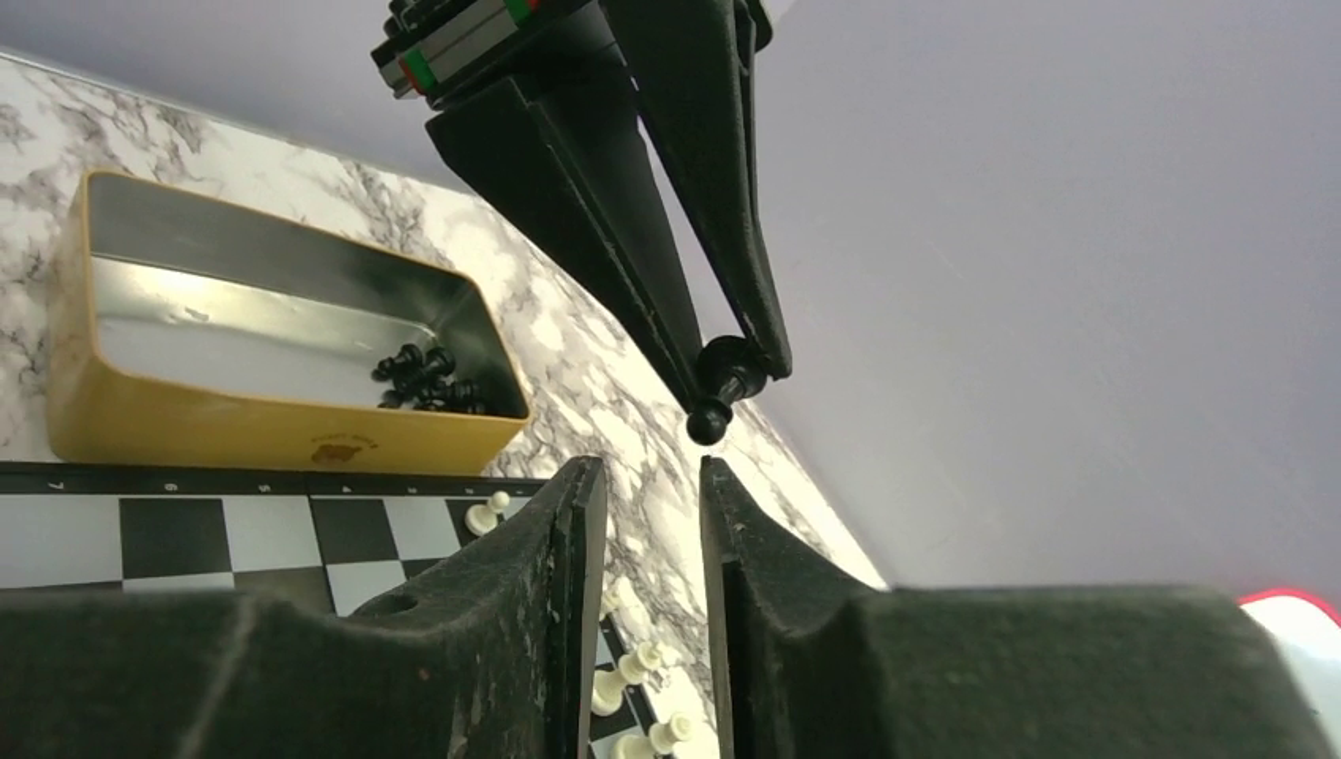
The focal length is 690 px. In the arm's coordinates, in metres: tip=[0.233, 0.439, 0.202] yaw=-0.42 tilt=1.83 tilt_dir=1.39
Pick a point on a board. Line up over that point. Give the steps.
Board: pixel (318, 538)
Going straight down, the gripper lands at: (650, 470)
Offset right in the image ≈ -0.041 m
Offset up in the image ≈ 0.086 m, after correcting for the viewing angle (in raw pixels, the point is below the landing spot)
Image right, in the arm's axes = (cos(yaw), sin(yaw)) = (cos(-0.42), sin(-0.42)) = (0.913, -0.408)
Image up, in the arm's axes = (-sin(yaw), cos(yaw)) = (0.408, 0.913)
Move = offset right × image right + offset up × image up = -0.041 × (0.913, -0.408) + 0.086 × (0.408, 0.913) = (-0.002, 0.095) m
New position = tip + move = (0.233, 0.439) + (-0.002, 0.095) = (0.231, 0.534) m
Length of the move = √((-0.002)² + 0.095²) = 0.095 m
Lined up already (within 0.02 m)? 0.095 ≥ 0.02, so no
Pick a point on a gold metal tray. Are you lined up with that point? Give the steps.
Gold metal tray: pixel (230, 315)
Going straight down, the gripper lands at: (650, 470)
Offset right in the image ≈ -0.133 m
Offset up in the image ≈ 0.185 m
Image right, in the arm's axes = (cos(yaw), sin(yaw)) = (cos(-0.42), sin(-0.42)) = (0.913, -0.408)
Image up, in the arm's axes = (-sin(yaw), cos(yaw)) = (0.408, 0.913)
Move = offset right × image right + offset up × image up = -0.133 × (0.913, -0.408) + 0.185 × (0.408, 0.913) = (-0.046, 0.223) m
New position = tip + move = (0.233, 0.439) + (-0.046, 0.223) = (0.187, 0.662) m
Length of the move = √((-0.046)² + 0.223²) = 0.228 m
Lined up (within 0.02 m)? 0.228 ≥ 0.02, so no
